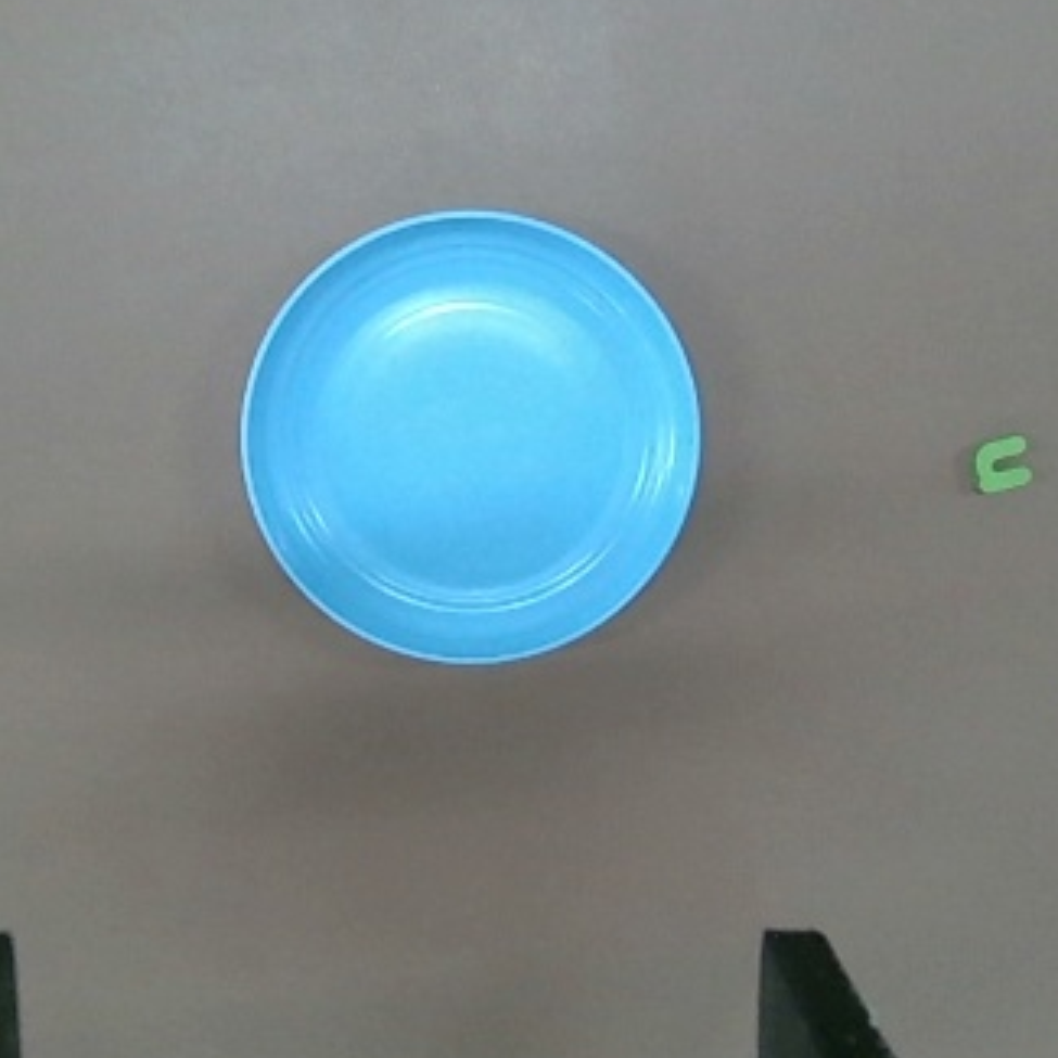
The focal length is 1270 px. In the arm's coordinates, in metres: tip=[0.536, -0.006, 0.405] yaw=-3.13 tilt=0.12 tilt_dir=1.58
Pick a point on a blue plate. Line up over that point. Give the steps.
Blue plate: pixel (473, 411)
Where the gripper would land: (449, 434)
Error right in the image ≈ 0.011 m
Error up in the image ≈ 0.010 m
Image right, in the arm's axes = (cos(yaw), sin(yaw)) = (cos(-3.13), sin(-3.13)) = (-1.000, -0.012)
Image up, in the arm's axes = (-sin(yaw), cos(yaw)) = (0.012, -1.000)
Move = error right × image right + error up × image up = 0.011 × (-1.000, -0.012) + 0.010 × (0.012, -1.000) = (-0.011, -0.010) m
Target = tip + move = (0.536, -0.006) + (-0.011, -0.010) = (0.525, -0.016) m
Length of the move = √((-0.011)² + (-0.010)²) = 0.015 m
Lined up before the move (within 0.02 m)? 0.015 < 0.02, so yes
